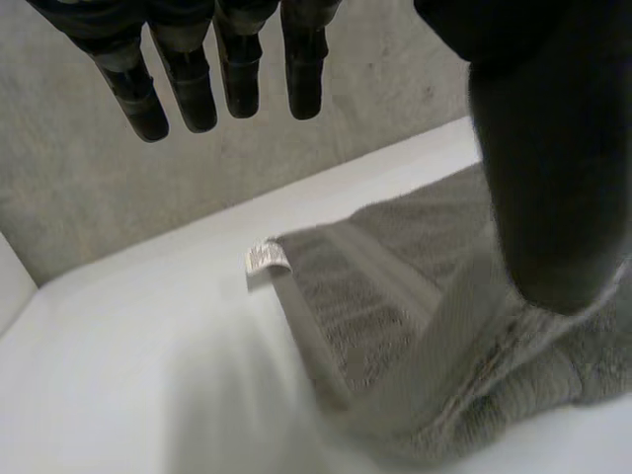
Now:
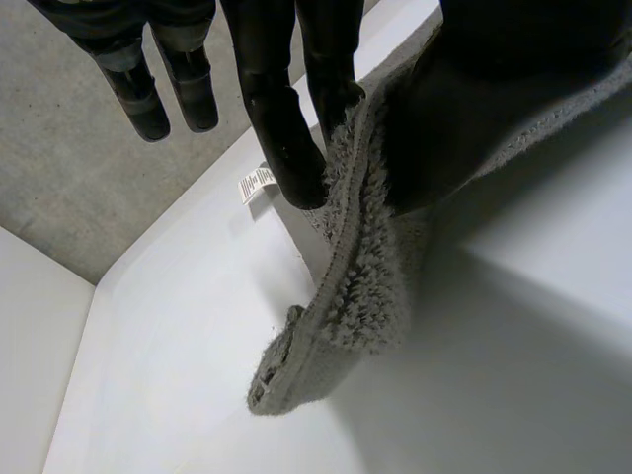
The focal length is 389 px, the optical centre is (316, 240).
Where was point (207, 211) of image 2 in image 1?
[194, 260]
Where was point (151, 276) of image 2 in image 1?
[111, 302]
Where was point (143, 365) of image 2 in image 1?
[73, 401]
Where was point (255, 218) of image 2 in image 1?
[250, 289]
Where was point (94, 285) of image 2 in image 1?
[37, 287]
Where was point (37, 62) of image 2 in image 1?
[95, 67]
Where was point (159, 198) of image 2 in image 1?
[146, 226]
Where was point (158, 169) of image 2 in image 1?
[158, 199]
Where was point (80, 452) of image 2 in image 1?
out of view
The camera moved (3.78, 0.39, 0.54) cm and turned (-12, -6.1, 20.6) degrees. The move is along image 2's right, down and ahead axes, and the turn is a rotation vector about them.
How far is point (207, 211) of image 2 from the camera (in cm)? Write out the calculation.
Match in image 1: (194, 260)
Lens distortion: small
With the camera's turn undone = (194, 260) rotated by (12, 6.1, -20.6) degrees = (237, 214)
Parallax in x = 237 - 207 = 30 px
Pixels from centre = 237 - 316 = -79 px
Depth = (focal length * move right - pixels from centre * move ahead) / parallax = (389 * 3.78 - (-79) * 0.54) / 30 = (1470.42 - (-42.66)) / 30 = 1513.08 / 30 = 50.4 cm
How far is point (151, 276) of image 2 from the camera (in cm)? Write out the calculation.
Match in image 1: (111, 302)
Lens distortion: small
With the camera's turn undone = (111, 302) rotated by (12, 6.1, -20.6) degrees = (183, 277)
Parallax in x = 183 - 151 = 32 px
Pixels from centre = 183 - 316 = -133 px
Depth = (focal length * move right - pixels from centre * move ahead) / parallax = (389 * 3.78 - (-133) * 0.54) / 32 = (1470.42 - (-71.82)) / 32 = 1542.24 / 32 = 48.2 cm
